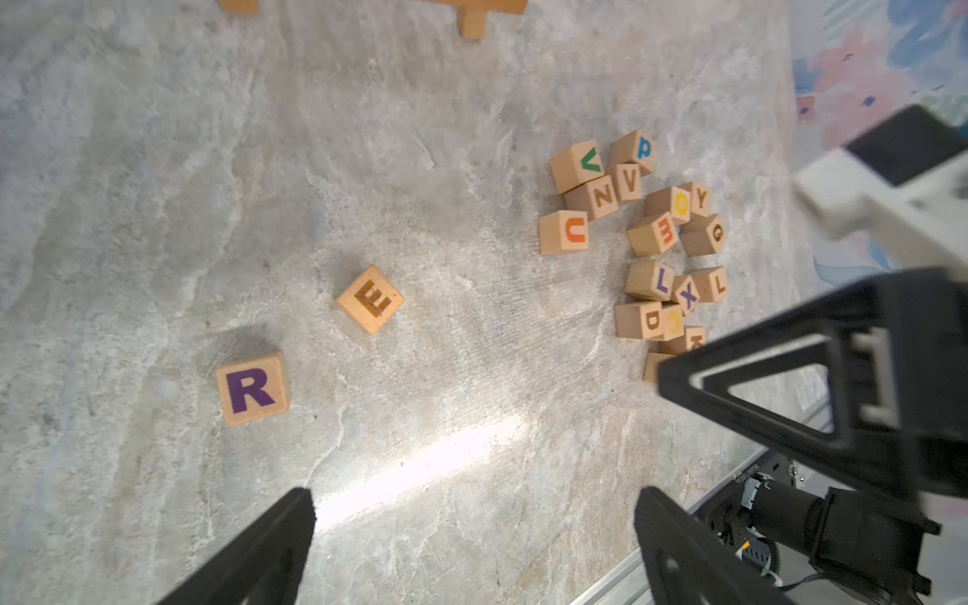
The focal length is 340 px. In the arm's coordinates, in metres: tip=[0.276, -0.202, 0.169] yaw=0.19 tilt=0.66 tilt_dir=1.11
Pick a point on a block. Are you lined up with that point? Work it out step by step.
Block: pixel (371, 299)
Going straight down, the gripper lands at: (380, 394)
Error right in the picture ≈ -0.012 m
Error up in the picture ≈ 0.060 m
Picture right, in the arm's axes = (cos(yaw), sin(yaw)) = (cos(0.19), sin(0.19)) = (0.982, 0.189)
Picture up, in the arm's axes = (-sin(yaw), cos(yaw)) = (-0.189, 0.982)
Move = error right × picture right + error up × picture up = -0.012 × (0.982, 0.189) + 0.060 × (-0.189, 0.982) = (-0.023, 0.057) m
New position = tip + move = (0.276, -0.202) + (-0.023, 0.057) = (0.253, -0.145) m
Distance to move = √((-0.023)² + 0.057²) = 0.061 m
Lined up (within 0.02 m)? 0.061 ≥ 0.02, so no
